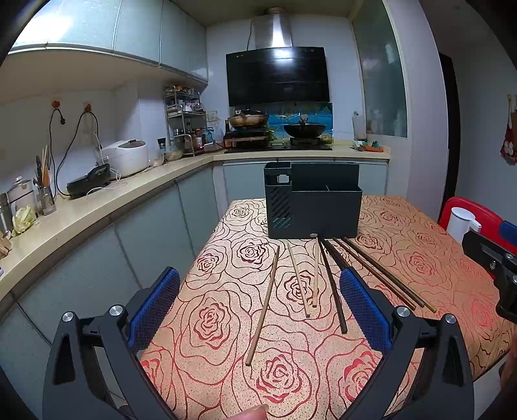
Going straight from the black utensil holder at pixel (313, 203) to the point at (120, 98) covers 145.3 cm.
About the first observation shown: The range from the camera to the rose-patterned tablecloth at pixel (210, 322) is 24.7 cm.
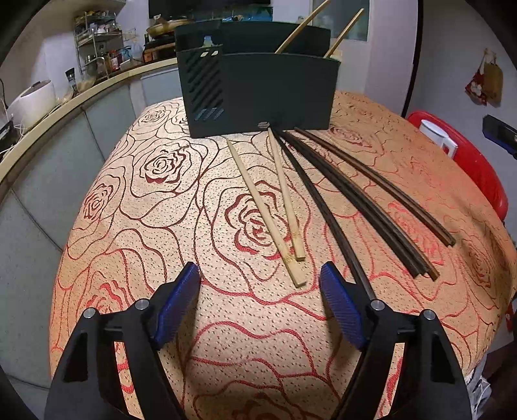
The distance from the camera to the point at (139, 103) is 85.1 cm.
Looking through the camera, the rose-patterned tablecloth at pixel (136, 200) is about 17.4 cm away.
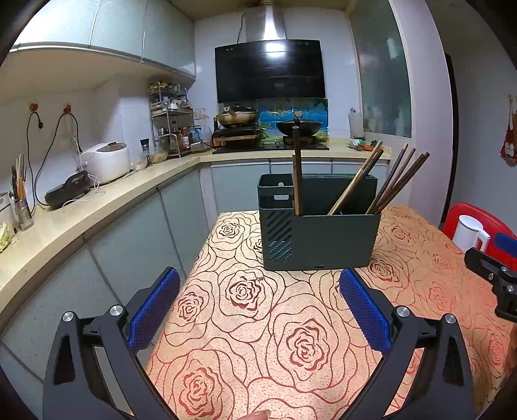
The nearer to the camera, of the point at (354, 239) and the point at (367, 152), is the point at (354, 239).
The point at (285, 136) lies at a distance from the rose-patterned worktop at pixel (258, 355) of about 136.2 cm.
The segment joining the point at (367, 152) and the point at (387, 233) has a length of 80.2 cm.
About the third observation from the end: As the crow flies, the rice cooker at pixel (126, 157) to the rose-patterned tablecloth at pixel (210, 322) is 101.6 cm.
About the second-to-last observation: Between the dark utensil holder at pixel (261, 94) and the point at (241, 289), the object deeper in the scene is the dark utensil holder at pixel (261, 94).
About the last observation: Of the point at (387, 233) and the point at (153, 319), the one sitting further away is the point at (387, 233).
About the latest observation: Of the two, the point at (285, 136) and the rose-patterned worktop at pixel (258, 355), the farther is the point at (285, 136).
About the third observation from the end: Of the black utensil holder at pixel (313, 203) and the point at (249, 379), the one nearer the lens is the point at (249, 379).
